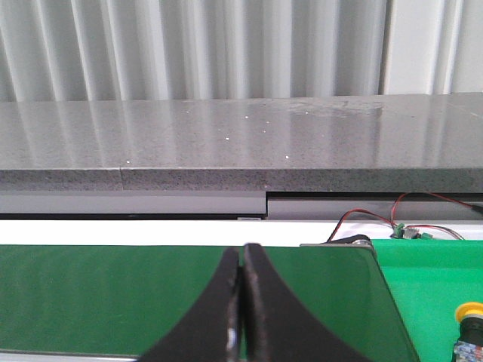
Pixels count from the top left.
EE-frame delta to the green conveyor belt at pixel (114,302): 11.5 cm to the left, then 15.4 cm down, then 17.2 cm forward
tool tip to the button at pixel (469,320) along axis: 18.0 cm
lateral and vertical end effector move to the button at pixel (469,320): 20.8 cm to the right, then 17.9 cm down
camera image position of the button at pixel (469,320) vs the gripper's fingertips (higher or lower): lower
